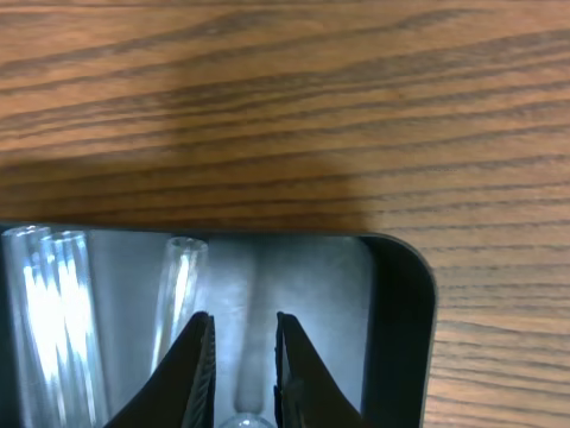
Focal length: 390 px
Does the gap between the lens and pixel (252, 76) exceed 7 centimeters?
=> yes
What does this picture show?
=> It shows a dark gripper over a black tray holding several clear tube-like objects, on a wood-grain surface.
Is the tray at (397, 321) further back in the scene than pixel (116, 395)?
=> no
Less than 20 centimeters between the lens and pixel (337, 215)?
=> yes
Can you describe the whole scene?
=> A black tray with a rounded corner sits on a brown surface with dark wood grain. Several clear, shiny tube-like pieces lie in the left part of the tray, and two dark gripper fingers reach in from the bottom edge. Part of a rounded, shiny object shows between the fingers, and a shadow falls on the wood behind the tray.
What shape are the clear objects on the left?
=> They are long, thin and tube-like.
